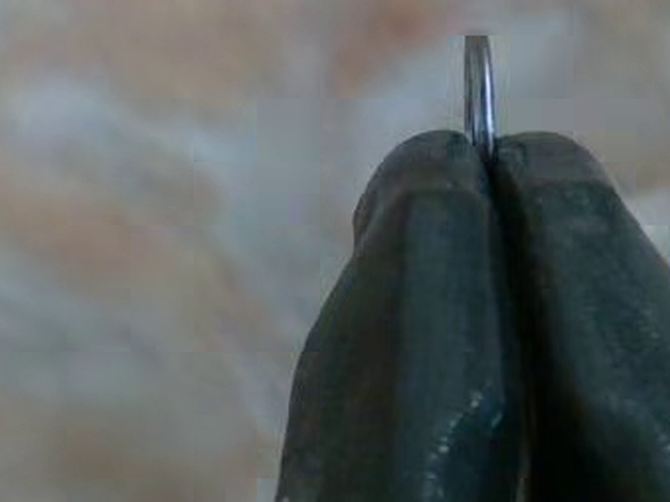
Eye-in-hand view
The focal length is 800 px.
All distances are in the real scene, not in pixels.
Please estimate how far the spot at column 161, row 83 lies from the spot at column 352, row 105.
approx. 3.9 centimetres
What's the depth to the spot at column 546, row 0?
approx. 16.6 centimetres
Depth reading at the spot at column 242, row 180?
approx. 17.8 centimetres
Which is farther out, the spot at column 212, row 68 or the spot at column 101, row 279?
the spot at column 101, row 279
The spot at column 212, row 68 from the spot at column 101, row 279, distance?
approx. 5.6 centimetres
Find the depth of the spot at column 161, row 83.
approx. 16.2 centimetres
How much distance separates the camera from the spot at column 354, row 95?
approx. 17.1 centimetres
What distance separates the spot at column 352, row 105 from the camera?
approx. 17.3 centimetres
